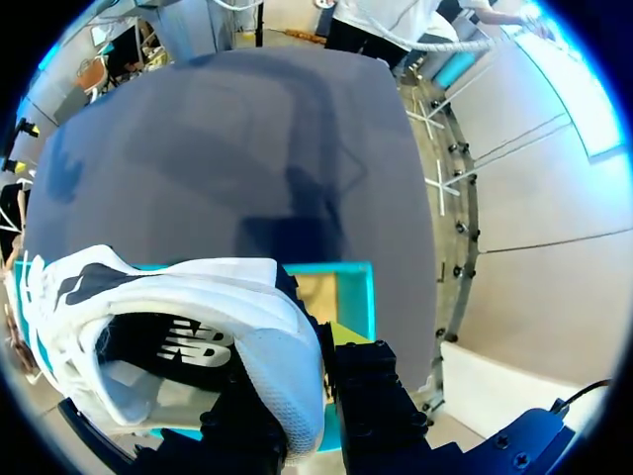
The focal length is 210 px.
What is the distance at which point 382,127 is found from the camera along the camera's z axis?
17.02 inches

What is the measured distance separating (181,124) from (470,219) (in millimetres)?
1899

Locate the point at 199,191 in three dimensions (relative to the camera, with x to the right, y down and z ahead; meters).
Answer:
(-0.221, -0.097, 0.350)

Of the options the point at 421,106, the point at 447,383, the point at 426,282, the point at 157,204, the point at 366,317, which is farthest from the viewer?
the point at 421,106

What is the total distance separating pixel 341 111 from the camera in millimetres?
419

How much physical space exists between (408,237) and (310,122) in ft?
1.072

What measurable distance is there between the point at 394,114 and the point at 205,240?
1.756 ft

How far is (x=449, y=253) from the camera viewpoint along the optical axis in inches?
51.67

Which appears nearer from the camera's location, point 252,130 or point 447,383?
point 252,130

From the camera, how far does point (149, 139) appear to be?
0.339m

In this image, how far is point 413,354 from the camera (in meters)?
0.383

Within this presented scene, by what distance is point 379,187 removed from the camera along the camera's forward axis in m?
0.409

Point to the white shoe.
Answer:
(199,298)

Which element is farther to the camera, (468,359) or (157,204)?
(468,359)

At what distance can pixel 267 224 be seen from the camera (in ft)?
1.197

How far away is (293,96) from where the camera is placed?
405 mm

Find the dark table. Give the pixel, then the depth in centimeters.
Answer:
(248, 168), 37.0 centimeters

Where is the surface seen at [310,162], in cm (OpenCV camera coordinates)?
(-0.9, -15.6, 39.1)

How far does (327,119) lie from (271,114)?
0.413 ft
